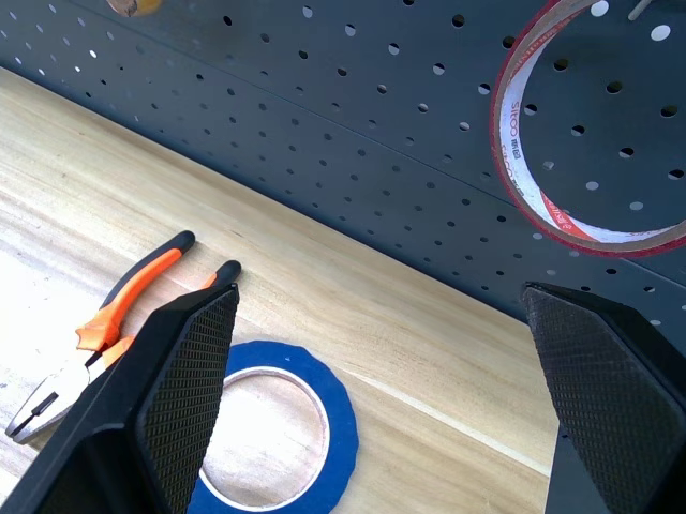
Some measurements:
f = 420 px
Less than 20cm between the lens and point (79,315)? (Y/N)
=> N.
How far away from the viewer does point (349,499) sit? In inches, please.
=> 9.5in.
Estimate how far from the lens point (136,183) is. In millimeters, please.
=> 328mm.
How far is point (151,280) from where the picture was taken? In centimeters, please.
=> 28.8cm.
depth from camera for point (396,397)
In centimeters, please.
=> 27.5cm.
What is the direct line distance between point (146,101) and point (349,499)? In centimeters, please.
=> 32.1cm.
